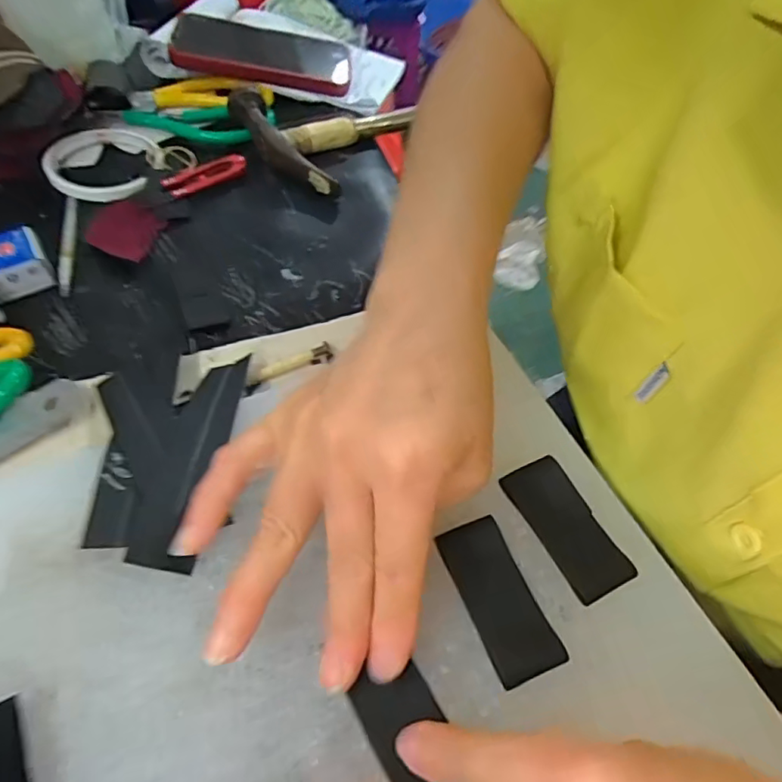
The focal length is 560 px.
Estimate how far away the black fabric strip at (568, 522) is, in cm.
23.4
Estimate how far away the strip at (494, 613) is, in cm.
21.7
